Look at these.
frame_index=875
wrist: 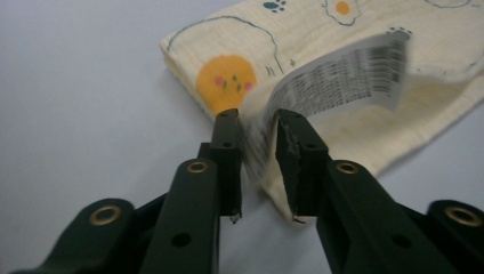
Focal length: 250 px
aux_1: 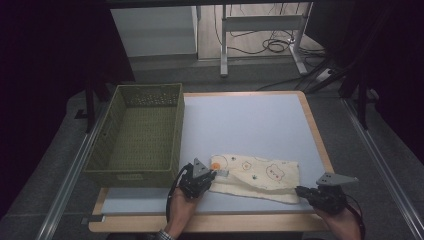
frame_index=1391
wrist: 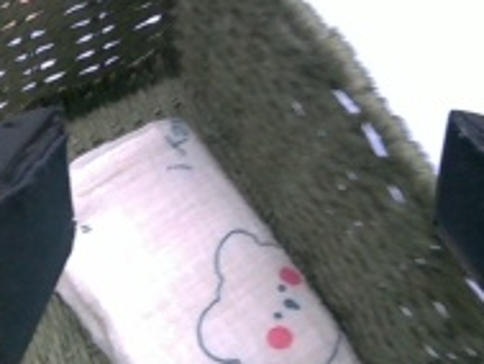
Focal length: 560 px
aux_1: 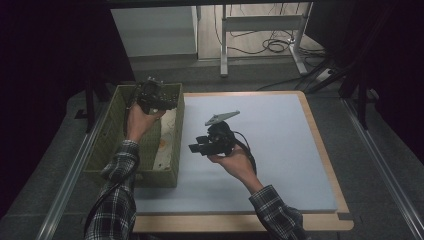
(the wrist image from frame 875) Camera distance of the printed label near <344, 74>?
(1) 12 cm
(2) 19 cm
(1)
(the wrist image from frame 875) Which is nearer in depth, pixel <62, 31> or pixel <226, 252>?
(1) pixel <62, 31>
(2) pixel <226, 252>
(2)
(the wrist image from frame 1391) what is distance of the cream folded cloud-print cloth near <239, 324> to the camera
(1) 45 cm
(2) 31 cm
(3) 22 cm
(3)
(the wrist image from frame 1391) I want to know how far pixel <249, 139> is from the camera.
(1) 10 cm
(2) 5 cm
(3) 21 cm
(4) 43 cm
(3)
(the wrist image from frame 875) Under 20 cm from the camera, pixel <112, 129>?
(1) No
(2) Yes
(2)
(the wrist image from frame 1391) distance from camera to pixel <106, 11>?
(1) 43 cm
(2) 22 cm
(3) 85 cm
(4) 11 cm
(2)
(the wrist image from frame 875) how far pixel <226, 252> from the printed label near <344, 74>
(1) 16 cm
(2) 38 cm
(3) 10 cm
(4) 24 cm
(3)
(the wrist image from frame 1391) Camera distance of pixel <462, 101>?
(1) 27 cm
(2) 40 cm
(1)
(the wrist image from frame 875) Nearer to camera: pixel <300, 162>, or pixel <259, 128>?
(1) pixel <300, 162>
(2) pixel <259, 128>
(1)
